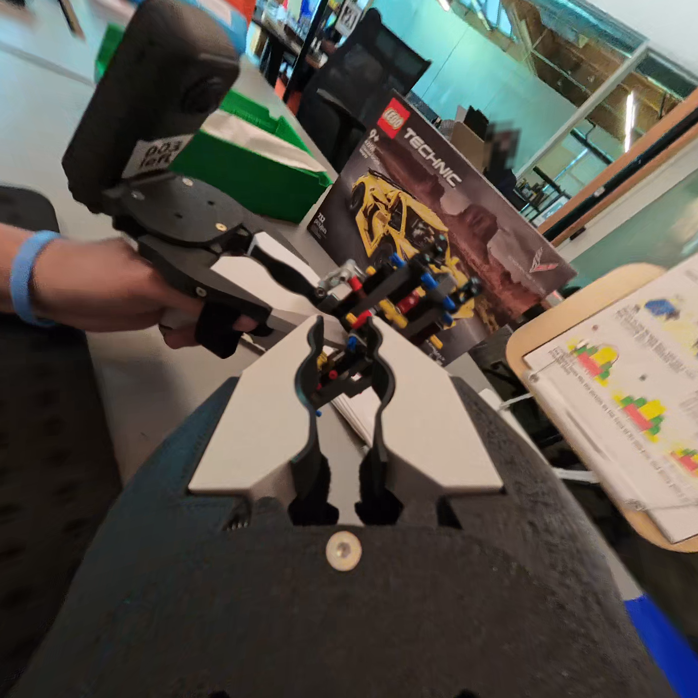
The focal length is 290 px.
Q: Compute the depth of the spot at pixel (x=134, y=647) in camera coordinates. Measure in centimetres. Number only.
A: 4.0
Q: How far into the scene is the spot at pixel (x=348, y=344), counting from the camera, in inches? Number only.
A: 7.1
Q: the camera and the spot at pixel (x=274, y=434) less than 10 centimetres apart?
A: yep
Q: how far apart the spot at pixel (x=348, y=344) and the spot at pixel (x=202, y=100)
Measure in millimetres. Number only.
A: 142
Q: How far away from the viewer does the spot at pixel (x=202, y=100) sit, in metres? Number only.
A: 0.141
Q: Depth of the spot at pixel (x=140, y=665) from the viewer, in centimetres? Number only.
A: 3.8
